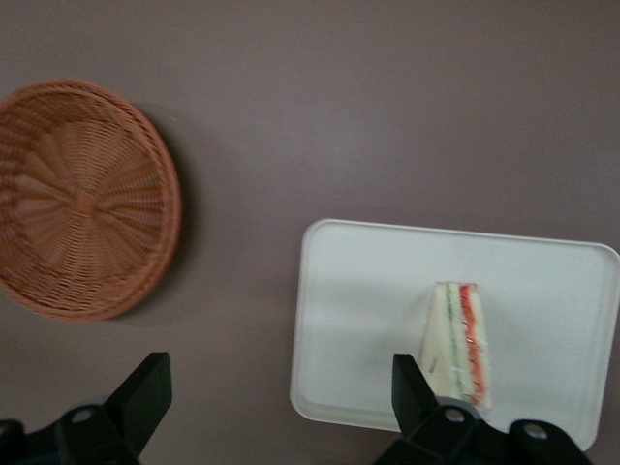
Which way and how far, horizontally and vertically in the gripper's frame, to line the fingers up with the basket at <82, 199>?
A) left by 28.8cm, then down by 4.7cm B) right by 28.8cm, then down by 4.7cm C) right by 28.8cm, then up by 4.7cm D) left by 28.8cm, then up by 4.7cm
D) left by 28.8cm, then up by 4.7cm
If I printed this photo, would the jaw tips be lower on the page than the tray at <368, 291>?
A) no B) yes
B) yes
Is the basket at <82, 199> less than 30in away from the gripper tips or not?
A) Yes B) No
A) Yes
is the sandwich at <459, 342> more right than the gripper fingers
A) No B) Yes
B) Yes
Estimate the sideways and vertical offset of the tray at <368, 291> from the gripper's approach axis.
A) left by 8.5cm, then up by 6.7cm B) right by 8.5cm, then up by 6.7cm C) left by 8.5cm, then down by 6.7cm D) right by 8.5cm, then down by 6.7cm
D) right by 8.5cm, then down by 6.7cm
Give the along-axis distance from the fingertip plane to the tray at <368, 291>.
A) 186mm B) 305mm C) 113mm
B) 305mm
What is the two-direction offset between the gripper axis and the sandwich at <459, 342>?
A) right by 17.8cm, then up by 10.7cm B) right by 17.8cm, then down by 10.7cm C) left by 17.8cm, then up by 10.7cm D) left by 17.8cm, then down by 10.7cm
B) right by 17.8cm, then down by 10.7cm
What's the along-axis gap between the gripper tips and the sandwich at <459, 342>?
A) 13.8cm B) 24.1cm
B) 24.1cm
